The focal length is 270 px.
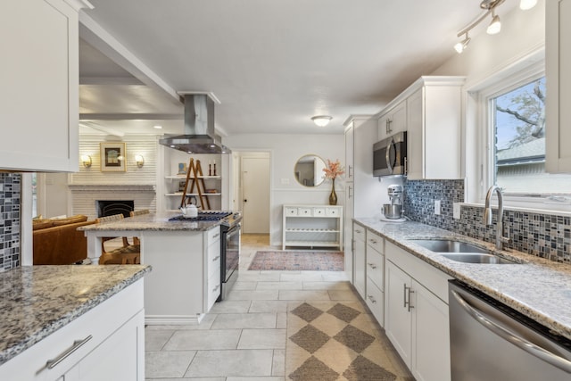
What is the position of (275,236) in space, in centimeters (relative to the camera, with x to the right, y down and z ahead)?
(-22, 96, 562)

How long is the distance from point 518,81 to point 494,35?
37cm

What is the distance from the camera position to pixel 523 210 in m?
1.54

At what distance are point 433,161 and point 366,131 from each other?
3.76 ft

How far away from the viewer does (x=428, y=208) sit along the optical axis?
2588 mm

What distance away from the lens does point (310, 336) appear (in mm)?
2240

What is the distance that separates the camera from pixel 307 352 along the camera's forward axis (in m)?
2.03

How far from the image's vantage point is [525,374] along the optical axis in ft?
2.72

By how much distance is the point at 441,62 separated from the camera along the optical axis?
239 cm

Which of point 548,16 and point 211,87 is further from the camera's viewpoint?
point 211,87

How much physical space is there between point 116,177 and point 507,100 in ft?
21.6

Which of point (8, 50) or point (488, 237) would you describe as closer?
point (8, 50)

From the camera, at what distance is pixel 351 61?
7.80 feet

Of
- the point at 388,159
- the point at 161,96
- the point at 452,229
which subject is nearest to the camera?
the point at 452,229

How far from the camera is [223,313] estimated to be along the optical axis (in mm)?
2645

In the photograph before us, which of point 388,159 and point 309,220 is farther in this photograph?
point 309,220

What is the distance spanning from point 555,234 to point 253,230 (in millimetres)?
6134

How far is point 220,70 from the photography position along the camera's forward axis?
258 centimetres

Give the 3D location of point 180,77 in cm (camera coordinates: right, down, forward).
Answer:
(-108, -117, 274)

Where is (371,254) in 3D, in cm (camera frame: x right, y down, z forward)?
(79, 59, 245)

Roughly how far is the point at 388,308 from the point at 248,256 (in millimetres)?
3146

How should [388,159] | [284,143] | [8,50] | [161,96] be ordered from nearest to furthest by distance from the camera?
[8,50], [388,159], [161,96], [284,143]

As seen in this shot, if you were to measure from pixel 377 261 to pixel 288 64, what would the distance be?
193 cm
